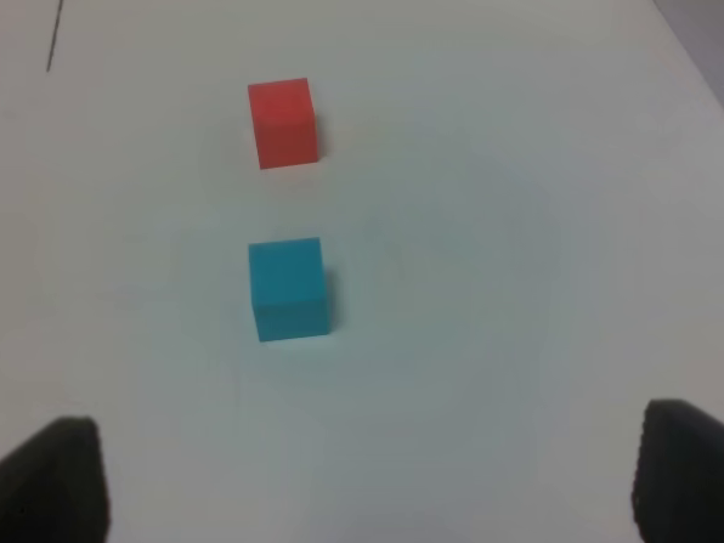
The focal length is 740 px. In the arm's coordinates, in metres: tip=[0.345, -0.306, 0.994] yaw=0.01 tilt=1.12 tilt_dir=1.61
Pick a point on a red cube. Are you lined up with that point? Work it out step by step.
Red cube: at (282, 123)
Where the gripper would land if lowered vertically: below the image
Offset right in the image ~ -0.040 m
Offset up in the image ~ 0.331 m
Image right, in the arm's axes = (cos(yaw), sin(yaw)) = (cos(0.01), sin(0.01)) = (1.000, 0.010)
Image up, in the arm's axes = (-sin(yaw), cos(yaw)) = (-0.010, 1.000)
Move = offset right * image right + offset up * image up = -0.040 * (1.000, 0.010) + 0.331 * (-0.010, 1.000) = (-0.043, 0.331) m
New position = tip + move = (0.345, -0.306) + (-0.043, 0.331) = (0.302, 0.025) m
Distance to move = sqrt((-0.043)**2 + 0.331**2) = 0.334 m
Lined up (within 0.02 m)? 0.334 >= 0.02, so no
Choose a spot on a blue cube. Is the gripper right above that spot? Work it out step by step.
Blue cube: at (289, 288)
Where the gripper would land if lowered vertically: below the image
Offset right in the image ~ -0.032 m
Offset up in the image ~ 0.195 m
Image right, in the arm's axes = (cos(yaw), sin(yaw)) = (cos(0.01), sin(0.01)) = (1.000, 0.010)
Image up, in the arm's axes = (-sin(yaw), cos(yaw)) = (-0.010, 1.000)
Move = offset right * image right + offset up * image up = -0.032 * (1.000, 0.010) + 0.195 * (-0.010, 1.000) = (-0.034, 0.195) m
New position = tip + move = (0.345, -0.306) + (-0.034, 0.195) = (0.311, -0.111) m
Distance to move = sqrt((-0.034)**2 + 0.195**2) = 0.198 m
Lined up (within 0.02 m)? 0.198 >= 0.02, so no
